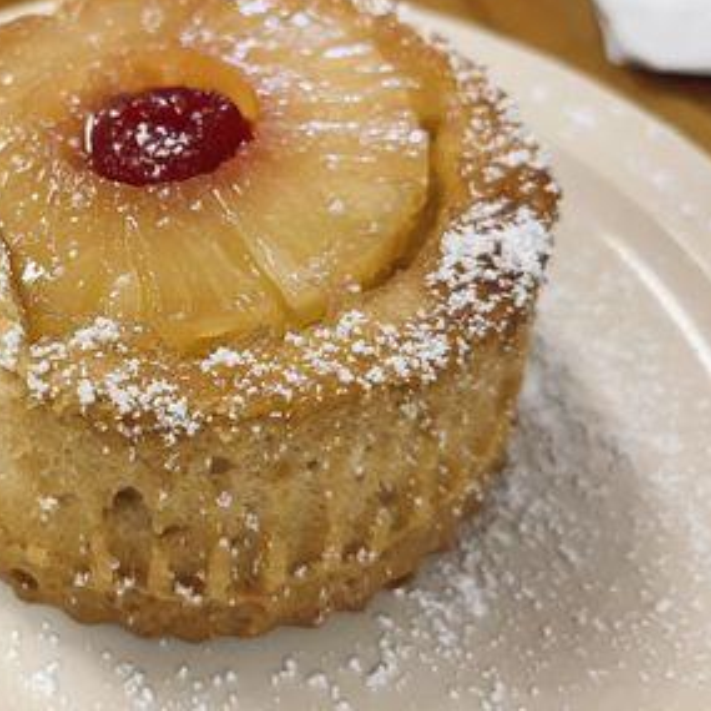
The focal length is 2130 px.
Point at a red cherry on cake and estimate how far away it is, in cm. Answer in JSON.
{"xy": [163, 135], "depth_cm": 29.1}
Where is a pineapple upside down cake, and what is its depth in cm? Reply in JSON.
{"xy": [198, 298], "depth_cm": 27.4}
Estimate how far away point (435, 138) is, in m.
0.30
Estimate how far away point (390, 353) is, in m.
0.27
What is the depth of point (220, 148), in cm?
29.0
